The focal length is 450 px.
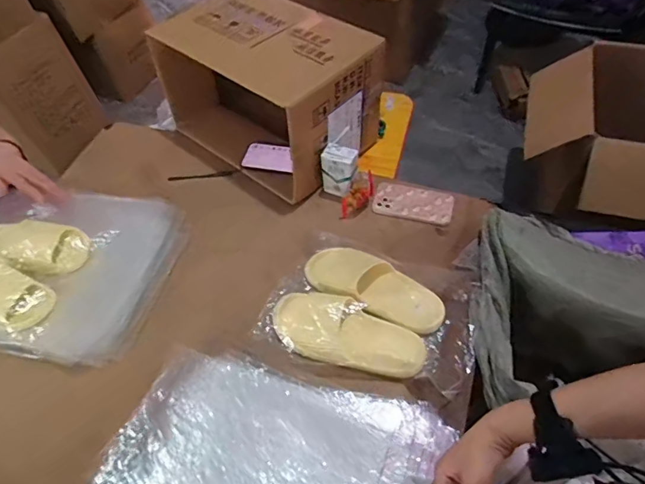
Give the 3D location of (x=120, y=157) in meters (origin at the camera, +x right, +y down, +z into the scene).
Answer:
(-0.462, -0.193, 1.061)

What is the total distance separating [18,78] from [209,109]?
3.346 feet

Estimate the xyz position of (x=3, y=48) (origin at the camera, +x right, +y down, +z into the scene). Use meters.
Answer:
(-1.051, -0.634, 1.555)

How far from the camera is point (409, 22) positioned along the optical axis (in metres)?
1.683

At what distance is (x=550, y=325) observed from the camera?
2.502 ft

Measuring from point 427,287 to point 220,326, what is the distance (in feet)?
1.217

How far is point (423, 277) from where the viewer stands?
782 mm

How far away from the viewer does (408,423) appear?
0.638m

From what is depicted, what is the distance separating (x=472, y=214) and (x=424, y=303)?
224 millimetres

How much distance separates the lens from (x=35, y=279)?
813 millimetres

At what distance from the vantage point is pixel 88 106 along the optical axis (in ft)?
6.073

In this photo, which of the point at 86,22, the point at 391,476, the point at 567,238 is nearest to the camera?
the point at 391,476

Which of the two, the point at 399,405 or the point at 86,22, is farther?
the point at 86,22

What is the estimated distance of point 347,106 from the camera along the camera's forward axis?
2.799 ft

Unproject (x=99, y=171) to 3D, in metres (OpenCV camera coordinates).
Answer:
(-0.508, -0.157, 1.051)

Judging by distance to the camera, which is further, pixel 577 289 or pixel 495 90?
pixel 495 90

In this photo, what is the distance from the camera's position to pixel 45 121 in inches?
67.59

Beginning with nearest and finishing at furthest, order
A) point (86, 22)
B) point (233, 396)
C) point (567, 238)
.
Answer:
point (233, 396) < point (567, 238) < point (86, 22)

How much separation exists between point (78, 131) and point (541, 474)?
6.332 feet

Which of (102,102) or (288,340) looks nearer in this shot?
(288,340)

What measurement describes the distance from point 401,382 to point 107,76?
1.803 meters

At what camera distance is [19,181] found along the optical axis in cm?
88.0

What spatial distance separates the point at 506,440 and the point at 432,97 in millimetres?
1576
